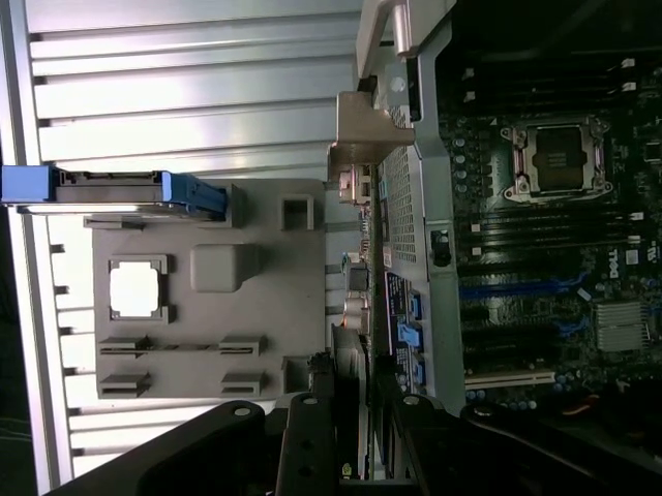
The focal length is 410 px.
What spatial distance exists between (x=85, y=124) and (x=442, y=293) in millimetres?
367

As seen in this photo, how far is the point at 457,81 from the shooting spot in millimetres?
360

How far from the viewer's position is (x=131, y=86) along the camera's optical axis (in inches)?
15.13

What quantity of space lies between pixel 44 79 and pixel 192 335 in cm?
28.3

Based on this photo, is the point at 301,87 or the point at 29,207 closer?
the point at 29,207

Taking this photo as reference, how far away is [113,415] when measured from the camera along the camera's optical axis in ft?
1.299

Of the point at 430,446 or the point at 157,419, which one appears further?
the point at 157,419

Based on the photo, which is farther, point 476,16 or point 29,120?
point 29,120

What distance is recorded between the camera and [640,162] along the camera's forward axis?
373 mm

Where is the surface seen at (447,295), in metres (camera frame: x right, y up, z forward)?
(0.065, -0.023, 0.224)

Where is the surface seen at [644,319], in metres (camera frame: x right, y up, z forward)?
(0.295, -0.062, 0.377)

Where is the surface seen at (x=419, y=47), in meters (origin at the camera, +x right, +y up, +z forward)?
(0.050, 0.116, 0.226)

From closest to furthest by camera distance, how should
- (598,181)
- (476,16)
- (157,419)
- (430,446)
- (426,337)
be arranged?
(430,446) < (426,337) < (476,16) < (598,181) < (157,419)

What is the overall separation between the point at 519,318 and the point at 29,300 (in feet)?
1.524

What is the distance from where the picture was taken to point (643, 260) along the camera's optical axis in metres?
0.377

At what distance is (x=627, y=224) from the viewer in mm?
373

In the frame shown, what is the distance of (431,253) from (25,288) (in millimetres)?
385

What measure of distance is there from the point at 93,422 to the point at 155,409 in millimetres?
63

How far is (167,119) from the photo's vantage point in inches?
15.17

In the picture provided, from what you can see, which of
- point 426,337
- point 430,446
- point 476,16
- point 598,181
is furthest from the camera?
point 598,181

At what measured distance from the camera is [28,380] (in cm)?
38.9

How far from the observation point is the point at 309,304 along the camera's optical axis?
0.388 meters

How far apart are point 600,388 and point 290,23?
17.75 inches
